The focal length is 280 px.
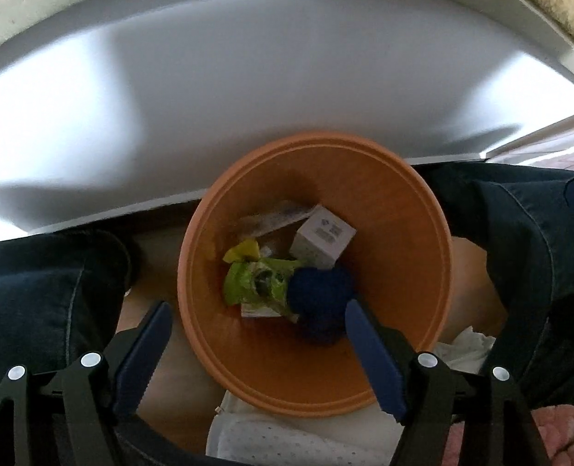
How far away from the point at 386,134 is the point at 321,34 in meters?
0.200

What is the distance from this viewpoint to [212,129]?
0.204m

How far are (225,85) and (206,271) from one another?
0.525 feet

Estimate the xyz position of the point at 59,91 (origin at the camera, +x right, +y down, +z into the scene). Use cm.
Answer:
(-11.5, -7.5, 9.7)

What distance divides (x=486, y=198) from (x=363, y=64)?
10.52 inches

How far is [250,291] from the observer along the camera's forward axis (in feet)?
1.018

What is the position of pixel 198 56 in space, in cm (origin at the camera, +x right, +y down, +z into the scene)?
(-4.3, -8.9, 11.7)

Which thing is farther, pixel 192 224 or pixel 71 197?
pixel 71 197

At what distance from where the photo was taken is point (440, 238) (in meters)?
0.243

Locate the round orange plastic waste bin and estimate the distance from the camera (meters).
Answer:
(420, 265), 0.272 meters

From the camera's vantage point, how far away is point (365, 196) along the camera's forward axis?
30.4 centimetres

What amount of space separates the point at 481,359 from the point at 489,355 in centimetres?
1.1

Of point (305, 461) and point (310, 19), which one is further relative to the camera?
point (305, 461)

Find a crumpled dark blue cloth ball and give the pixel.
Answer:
(321, 295)

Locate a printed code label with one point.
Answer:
[323,237]

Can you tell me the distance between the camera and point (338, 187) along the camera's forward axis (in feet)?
1.035

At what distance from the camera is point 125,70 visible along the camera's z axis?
0.107 m

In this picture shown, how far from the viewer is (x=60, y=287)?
7.24 inches

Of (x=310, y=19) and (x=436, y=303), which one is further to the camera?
(x=436, y=303)

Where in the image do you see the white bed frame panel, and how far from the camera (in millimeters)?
(212, 85), 146 millimeters

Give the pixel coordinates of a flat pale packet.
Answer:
[281,219]

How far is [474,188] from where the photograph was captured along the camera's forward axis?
0.336m
